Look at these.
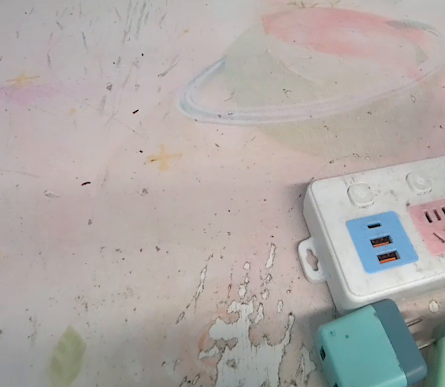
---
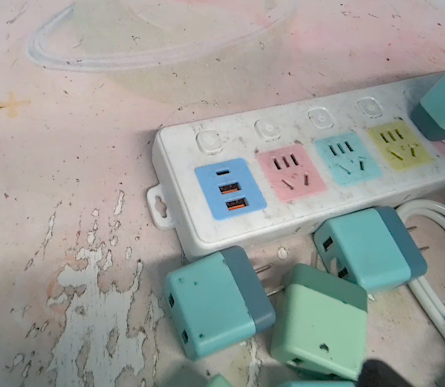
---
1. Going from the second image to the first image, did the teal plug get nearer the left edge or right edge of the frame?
Right edge
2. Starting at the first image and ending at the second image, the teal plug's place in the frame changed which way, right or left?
Left
